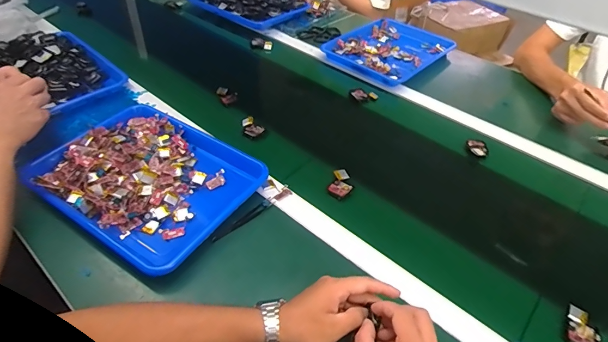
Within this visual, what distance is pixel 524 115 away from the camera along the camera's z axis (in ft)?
2.82

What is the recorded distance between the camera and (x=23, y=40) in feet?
2.82

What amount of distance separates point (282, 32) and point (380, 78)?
329mm

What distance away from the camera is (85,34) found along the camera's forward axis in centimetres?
118.7

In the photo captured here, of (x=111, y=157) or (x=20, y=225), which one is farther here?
(x=111, y=157)

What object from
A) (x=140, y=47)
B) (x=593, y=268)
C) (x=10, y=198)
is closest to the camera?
(x=10, y=198)

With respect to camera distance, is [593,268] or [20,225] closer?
[20,225]

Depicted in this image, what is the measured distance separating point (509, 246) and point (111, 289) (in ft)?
3.53

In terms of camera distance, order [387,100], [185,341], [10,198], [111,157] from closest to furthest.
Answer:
[185,341]
[10,198]
[111,157]
[387,100]

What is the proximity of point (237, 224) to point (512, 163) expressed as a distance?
0.54m

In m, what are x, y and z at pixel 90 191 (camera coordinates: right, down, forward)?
(-0.309, 0.030, 0.542)

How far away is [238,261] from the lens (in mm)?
537

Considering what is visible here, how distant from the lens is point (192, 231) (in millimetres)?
541

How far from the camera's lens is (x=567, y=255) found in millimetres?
1014

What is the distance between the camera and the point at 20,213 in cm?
53.1

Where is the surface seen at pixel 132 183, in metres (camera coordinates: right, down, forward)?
(-0.263, 0.020, 0.576)

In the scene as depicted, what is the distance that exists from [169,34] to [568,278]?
151.2cm

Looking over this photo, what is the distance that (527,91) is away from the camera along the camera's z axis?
0.90 meters

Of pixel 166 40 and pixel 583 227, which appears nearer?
pixel 583 227

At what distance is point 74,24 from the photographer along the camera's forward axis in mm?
1138

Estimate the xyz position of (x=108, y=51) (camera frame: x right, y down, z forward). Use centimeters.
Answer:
(-67.0, -41.0, 128.5)

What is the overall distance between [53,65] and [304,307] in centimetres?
78.2

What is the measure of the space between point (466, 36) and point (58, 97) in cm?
215.0
